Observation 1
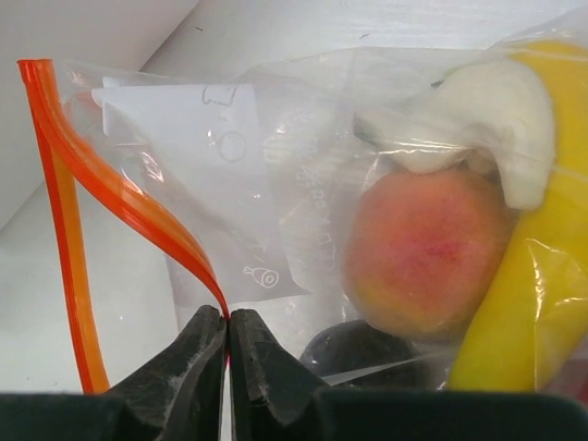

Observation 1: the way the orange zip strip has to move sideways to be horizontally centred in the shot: right.
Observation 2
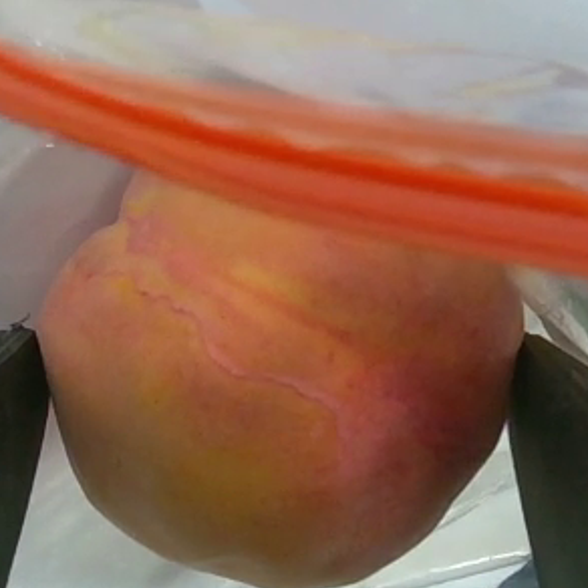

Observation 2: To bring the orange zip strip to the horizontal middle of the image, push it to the left.
